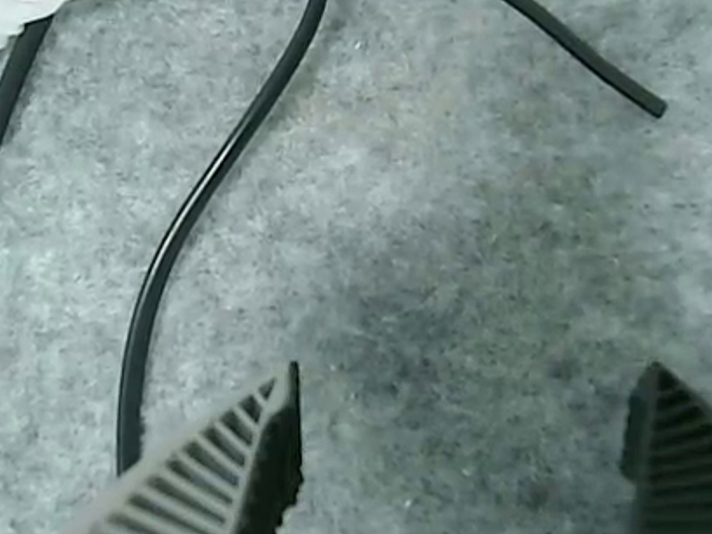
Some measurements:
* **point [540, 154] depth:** 170mm
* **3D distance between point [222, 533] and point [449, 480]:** 77mm
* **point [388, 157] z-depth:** 176mm
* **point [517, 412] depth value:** 158mm
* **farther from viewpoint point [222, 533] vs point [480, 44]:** Point [480, 44]
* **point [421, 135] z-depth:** 175mm
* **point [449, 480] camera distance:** 158mm
